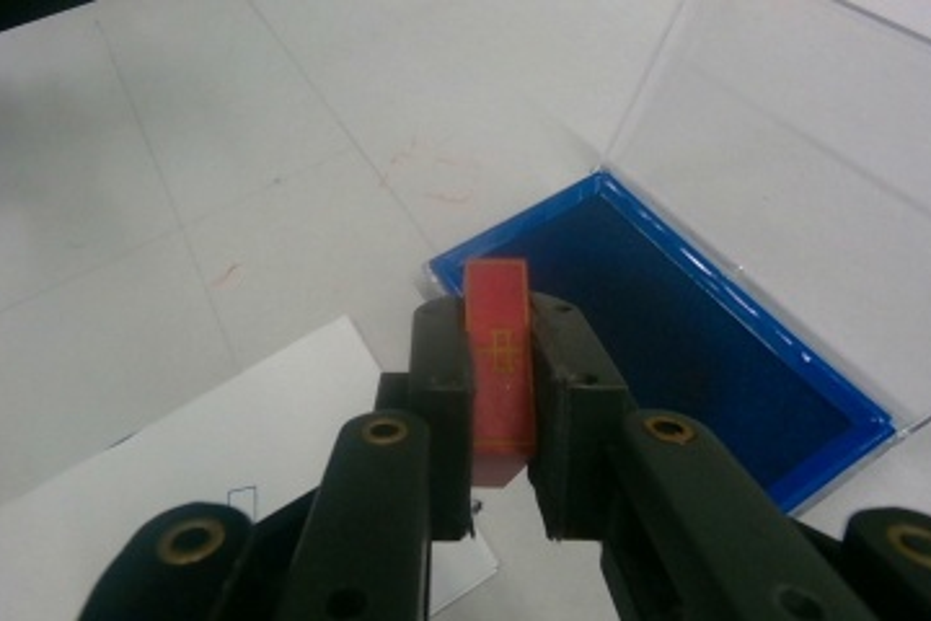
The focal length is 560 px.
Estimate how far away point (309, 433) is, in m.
0.20
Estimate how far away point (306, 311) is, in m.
0.23
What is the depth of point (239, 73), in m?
0.32
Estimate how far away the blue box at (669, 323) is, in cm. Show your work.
Actual size ≈ 13.5 cm
Edges: (508, 219), (869, 452)
Size in the image = √((869 - 508)² + (452 - 219)²) = 430 px
Depth = focal length × actual size / size in the image = 560 × 13.5 / 430 = 17.6 cm
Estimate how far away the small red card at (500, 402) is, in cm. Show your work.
Actual size ≈ 4.1 cm
Edges: (496, 260), (503, 485)
Size in the image = √((503 - 496)² + (485 - 260)²) = 225 px
Depth = focal length × actual size / size in the image = 560 × 4.1 / 225 = 10.2 cm
